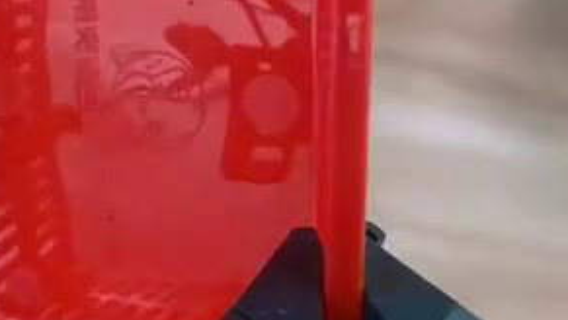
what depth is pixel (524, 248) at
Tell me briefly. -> Approximately 29.2 centimeters.
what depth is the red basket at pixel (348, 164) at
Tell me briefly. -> Approximately 8.0 centimeters.
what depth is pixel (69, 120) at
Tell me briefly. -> Approximately 18.9 centimeters.
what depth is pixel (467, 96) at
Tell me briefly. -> Approximately 28.8 centimeters.
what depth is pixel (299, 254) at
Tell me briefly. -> Approximately 9.3 centimeters.
